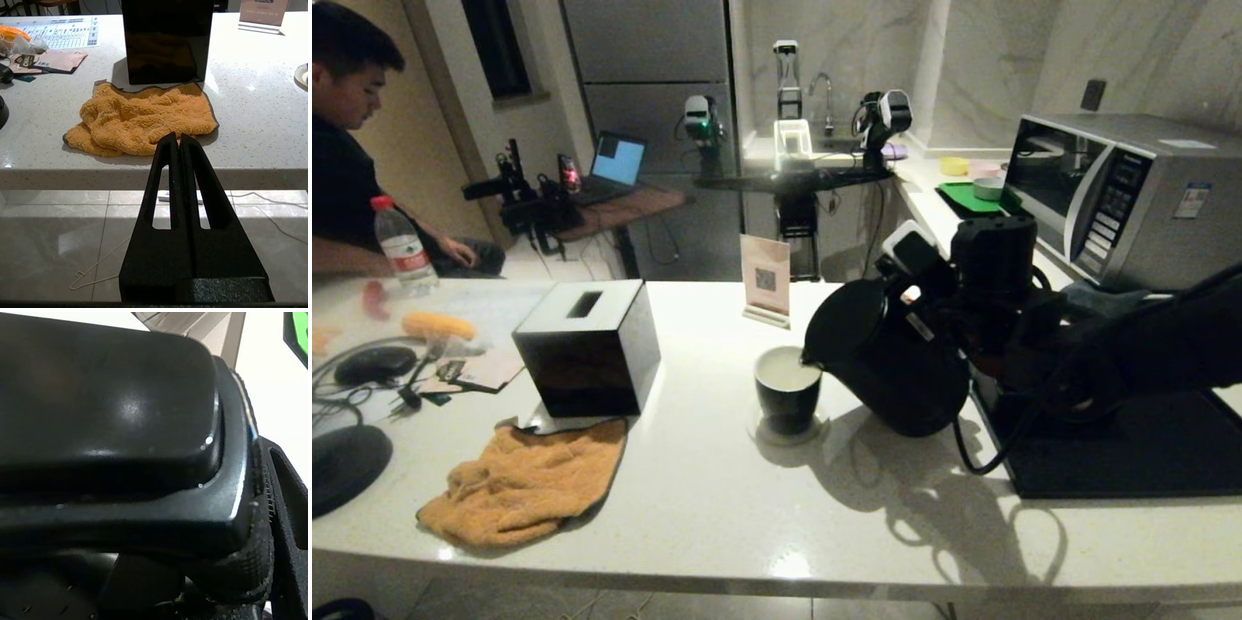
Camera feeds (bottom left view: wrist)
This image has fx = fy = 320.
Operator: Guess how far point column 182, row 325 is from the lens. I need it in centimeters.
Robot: Somewhere near 133.2 cm.
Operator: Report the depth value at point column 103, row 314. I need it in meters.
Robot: Close to 0.430 m.
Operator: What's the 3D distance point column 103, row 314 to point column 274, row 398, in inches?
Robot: I'd say 14.4 in.
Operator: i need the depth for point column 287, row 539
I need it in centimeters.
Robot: Maybe 7.4 cm.
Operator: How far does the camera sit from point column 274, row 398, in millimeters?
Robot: About 620 mm.
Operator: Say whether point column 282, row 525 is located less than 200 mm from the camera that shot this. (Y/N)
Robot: Y
